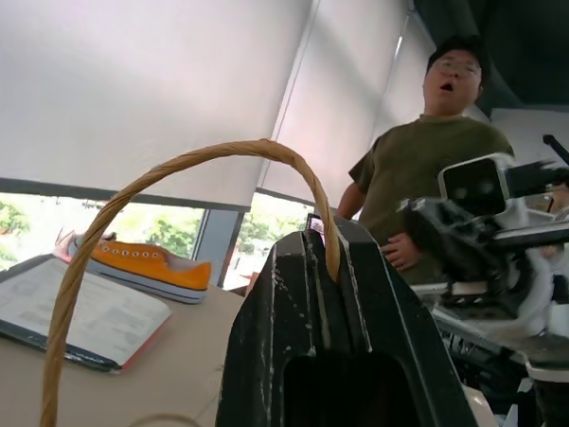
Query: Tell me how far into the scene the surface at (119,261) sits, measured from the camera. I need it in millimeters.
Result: 686
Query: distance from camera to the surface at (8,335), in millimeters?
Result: 442
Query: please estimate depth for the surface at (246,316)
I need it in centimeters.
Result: 6.6
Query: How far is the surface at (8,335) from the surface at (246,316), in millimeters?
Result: 513
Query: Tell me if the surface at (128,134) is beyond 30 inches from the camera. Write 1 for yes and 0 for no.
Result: 1
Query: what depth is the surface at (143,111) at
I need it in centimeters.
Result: 102.7
